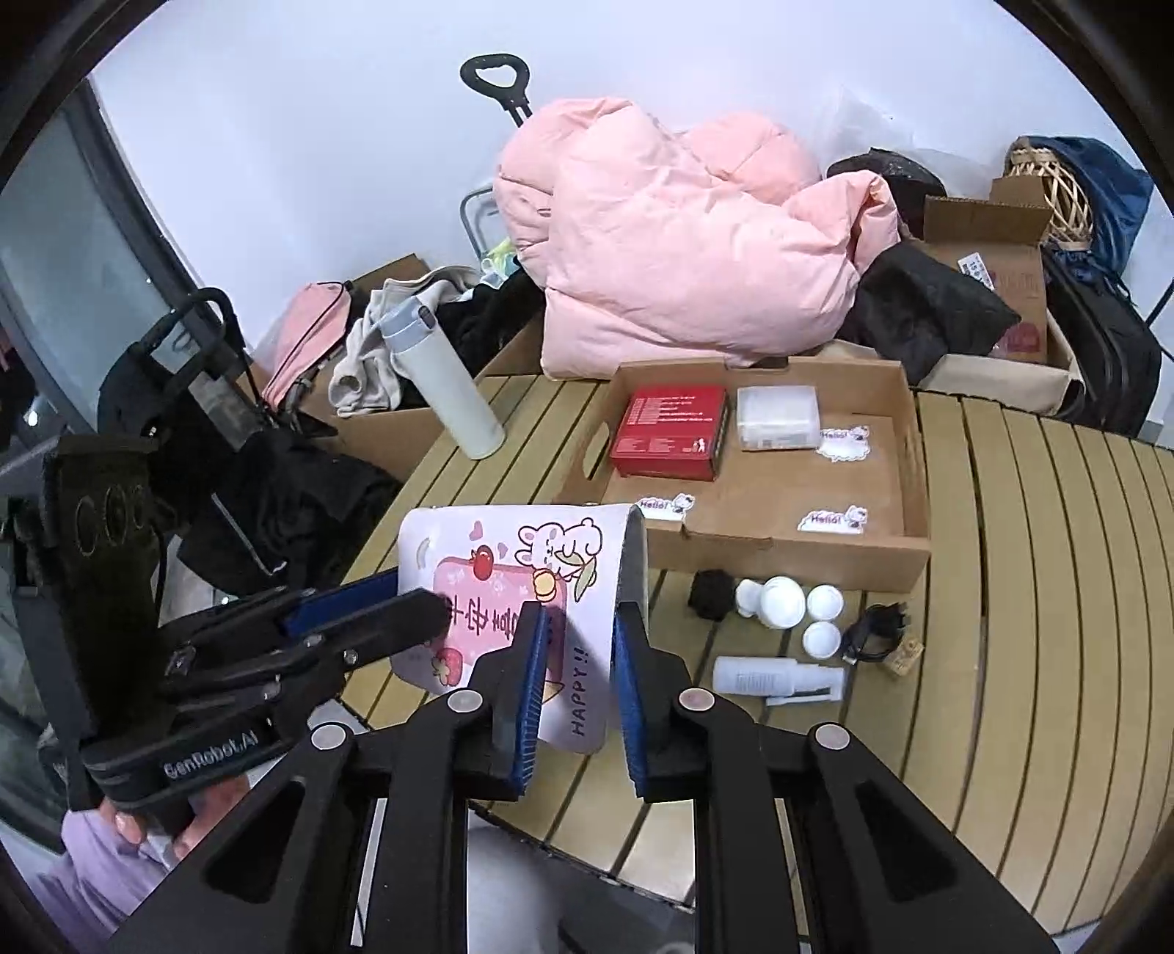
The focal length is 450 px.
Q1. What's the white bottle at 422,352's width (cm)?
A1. 6.0

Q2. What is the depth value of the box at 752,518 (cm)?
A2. 39.0

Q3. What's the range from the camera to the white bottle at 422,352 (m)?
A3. 0.471

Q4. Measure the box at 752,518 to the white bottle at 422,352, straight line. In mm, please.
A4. 390

